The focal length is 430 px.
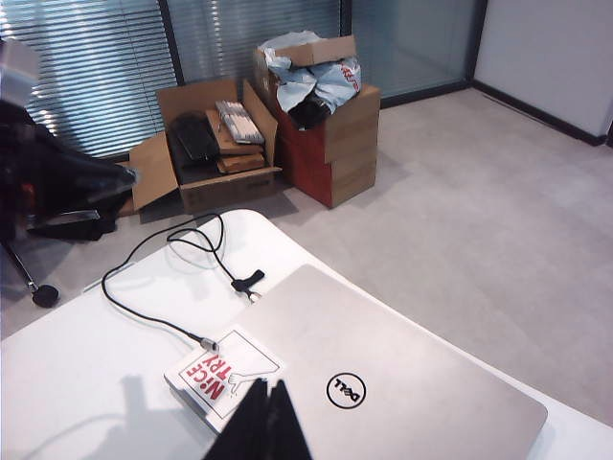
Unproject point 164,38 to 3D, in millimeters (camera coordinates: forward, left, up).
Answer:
(1960, 662, 849)

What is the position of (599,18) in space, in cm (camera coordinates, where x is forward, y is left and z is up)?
(198.6, -131.5, 96.1)

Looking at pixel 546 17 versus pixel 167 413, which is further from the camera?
pixel 546 17

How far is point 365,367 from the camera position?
464 millimetres

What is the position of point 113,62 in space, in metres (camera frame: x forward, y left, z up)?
(1.920, 0.871, 0.727)

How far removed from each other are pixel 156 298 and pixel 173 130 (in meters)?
1.61

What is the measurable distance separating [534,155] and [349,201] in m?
0.99

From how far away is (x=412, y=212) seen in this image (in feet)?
5.99

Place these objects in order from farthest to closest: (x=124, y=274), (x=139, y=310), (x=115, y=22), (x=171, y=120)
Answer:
(x=171, y=120) > (x=115, y=22) > (x=124, y=274) > (x=139, y=310)

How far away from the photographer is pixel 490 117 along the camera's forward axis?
8.204 ft

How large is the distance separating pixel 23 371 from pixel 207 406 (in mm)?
227

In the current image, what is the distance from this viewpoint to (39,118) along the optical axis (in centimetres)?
191.0

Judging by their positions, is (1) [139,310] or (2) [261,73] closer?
(1) [139,310]

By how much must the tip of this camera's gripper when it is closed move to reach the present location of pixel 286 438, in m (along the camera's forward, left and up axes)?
(-0.016, -0.004, -0.001)

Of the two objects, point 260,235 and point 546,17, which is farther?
point 546,17

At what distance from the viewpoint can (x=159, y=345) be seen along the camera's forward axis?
1.681ft

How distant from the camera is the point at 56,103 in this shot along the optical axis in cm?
190.7

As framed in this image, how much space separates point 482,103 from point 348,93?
1424mm

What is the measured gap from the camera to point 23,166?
12.77 inches

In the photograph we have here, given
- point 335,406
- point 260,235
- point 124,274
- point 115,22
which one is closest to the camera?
point 335,406

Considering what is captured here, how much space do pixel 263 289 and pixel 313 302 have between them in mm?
83

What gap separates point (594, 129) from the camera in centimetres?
218.2

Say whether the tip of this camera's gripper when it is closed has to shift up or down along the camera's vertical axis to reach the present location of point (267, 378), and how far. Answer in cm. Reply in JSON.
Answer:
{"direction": "down", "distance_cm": 12.0}

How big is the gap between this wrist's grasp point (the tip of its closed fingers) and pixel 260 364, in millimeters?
394

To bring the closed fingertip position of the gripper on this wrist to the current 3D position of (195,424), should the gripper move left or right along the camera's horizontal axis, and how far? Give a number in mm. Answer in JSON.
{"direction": "left", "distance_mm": 106}

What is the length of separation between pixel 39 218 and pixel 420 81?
2.66 meters

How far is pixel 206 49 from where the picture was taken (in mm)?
2071
